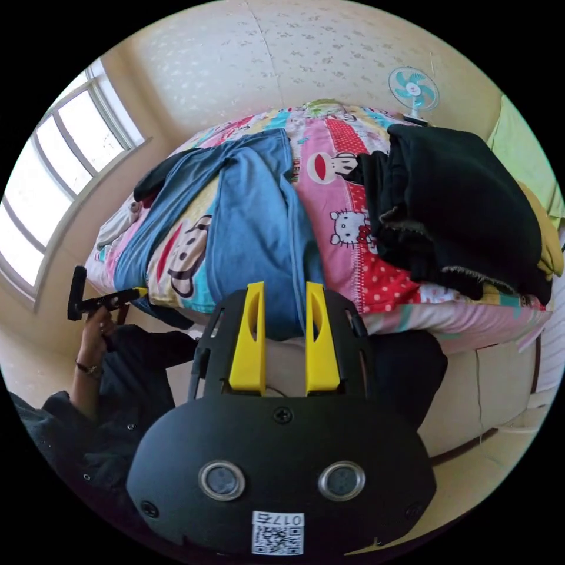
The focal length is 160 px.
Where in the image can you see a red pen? not in the image
what is distance of the spot at (x=338, y=219) to the camera 27.0cm
distance the spot at (x=228, y=378) and the spot at (x=339, y=328) 5.9cm
Any cartoon-print cover in view? yes
